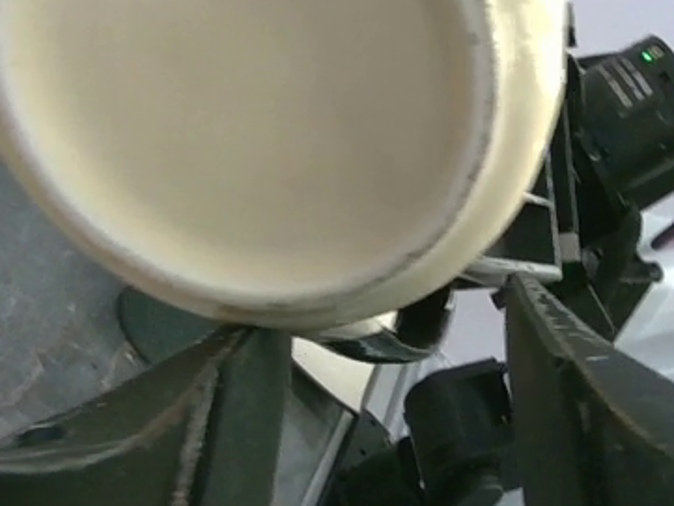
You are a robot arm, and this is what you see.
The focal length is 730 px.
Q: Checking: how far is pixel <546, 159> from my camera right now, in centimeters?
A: approximately 22.8 centimeters
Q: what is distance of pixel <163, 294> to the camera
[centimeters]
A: approximately 11.6 centimeters
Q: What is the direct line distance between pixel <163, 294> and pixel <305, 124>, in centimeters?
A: approximately 3.6 centimeters
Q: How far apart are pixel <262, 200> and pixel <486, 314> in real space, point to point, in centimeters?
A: approximately 71.0 centimeters
